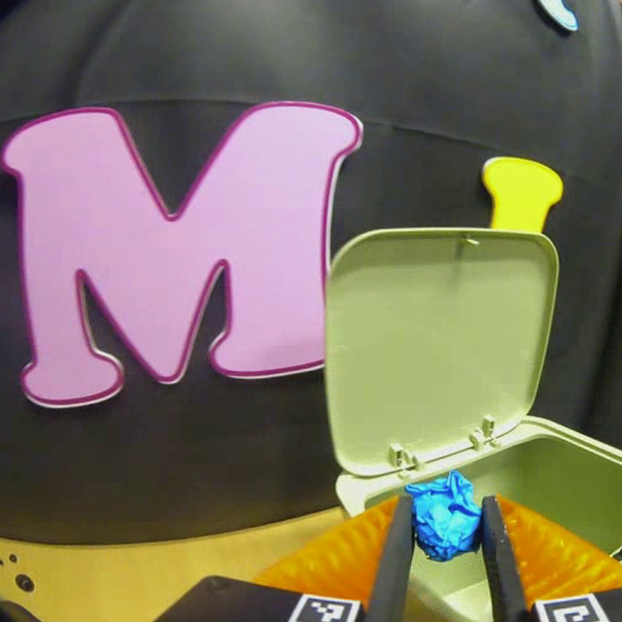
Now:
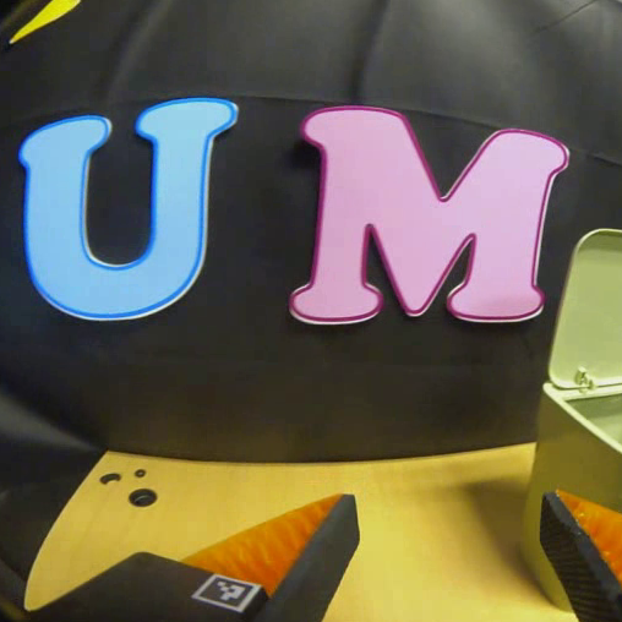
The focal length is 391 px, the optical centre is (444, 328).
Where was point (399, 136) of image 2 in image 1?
[112, 140]
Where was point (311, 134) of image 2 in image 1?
[10, 160]
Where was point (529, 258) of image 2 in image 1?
[313, 282]
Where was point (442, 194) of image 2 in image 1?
[171, 210]
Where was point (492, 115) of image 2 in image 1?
[249, 89]
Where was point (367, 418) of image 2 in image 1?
[171, 507]
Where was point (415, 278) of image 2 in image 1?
[156, 334]
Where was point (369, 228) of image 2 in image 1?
[80, 275]
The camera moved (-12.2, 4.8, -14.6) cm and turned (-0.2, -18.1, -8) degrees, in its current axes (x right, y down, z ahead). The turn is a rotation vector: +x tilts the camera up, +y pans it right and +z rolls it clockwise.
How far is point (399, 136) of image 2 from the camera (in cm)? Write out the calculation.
Same point in image 1: (112, 140)
Lens distortion: too large to triangulate
Depth ~ 42.4 cm
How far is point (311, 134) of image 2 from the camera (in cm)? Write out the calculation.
Same point in image 1: (10, 160)
Lens distortion: too large to triangulate
Depth ~ 38.8 cm
